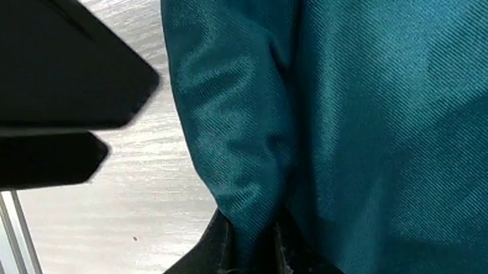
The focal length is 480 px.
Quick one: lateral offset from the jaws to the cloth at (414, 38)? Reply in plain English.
For the fingers to line up with the cloth, the hand should shift 3.7 centimeters right.
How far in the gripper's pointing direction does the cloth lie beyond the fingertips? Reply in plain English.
Projected onto the approach axis, the distance from the fingertips to the cloth comes to 1.1 centimeters.
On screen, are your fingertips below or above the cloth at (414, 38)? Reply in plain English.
In the picture, the fingertips are below the cloth at (414, 38).
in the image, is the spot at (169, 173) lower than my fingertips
No.
